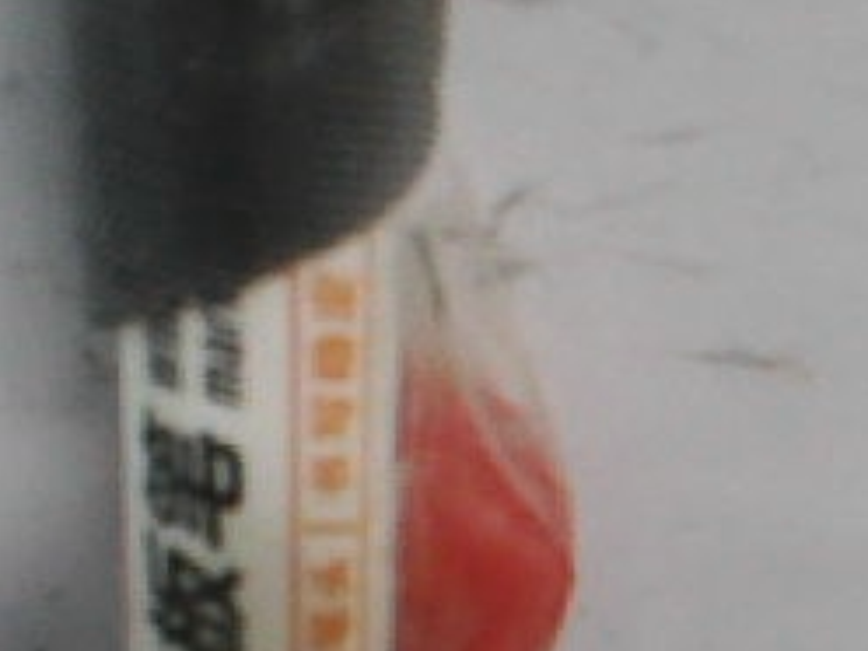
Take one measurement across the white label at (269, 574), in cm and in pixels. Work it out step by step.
True size: about 1.6 cm
Opposite edges: (127, 577), (393, 572)
Apparent size = sqrt((393 - 127)^2 + (577 - 572)^2) = 266 px
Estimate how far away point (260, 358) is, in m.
0.09
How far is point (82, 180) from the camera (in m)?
0.11
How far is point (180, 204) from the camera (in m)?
0.09
